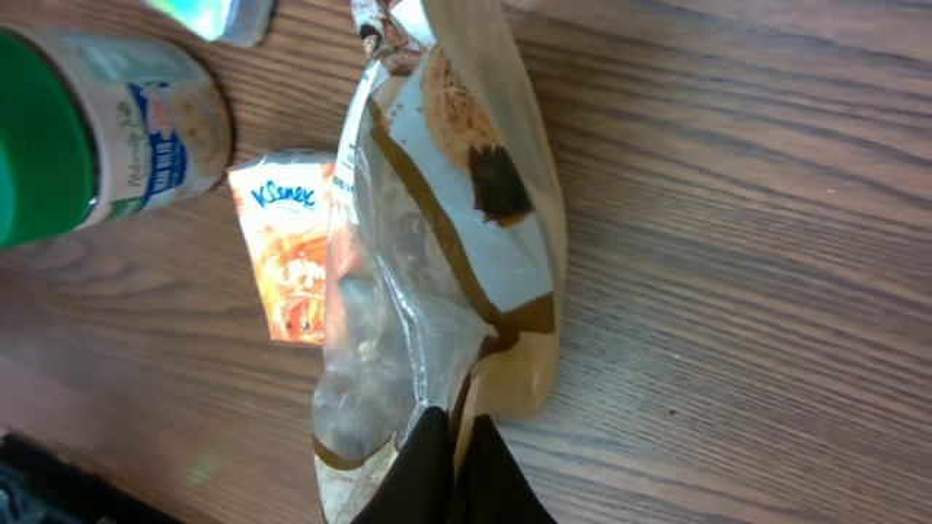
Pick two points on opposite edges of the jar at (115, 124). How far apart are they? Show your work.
Actual size: about 6.2 cm
Endpoints: (115, 37), (115, 217)
Apparent size = 217 - 37 = 180 px
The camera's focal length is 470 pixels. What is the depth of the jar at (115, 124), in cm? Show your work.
Depth = focal length * actual size / apparent size = 470 * 6.2 / 180 = 16.2 cm
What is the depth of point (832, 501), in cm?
17.2
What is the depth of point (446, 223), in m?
0.105
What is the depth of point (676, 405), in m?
0.178
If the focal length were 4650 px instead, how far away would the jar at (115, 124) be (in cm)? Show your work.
Depth = focal length * actual size / apparent size = 4650 * 6.2 / 180 = 160.2 cm
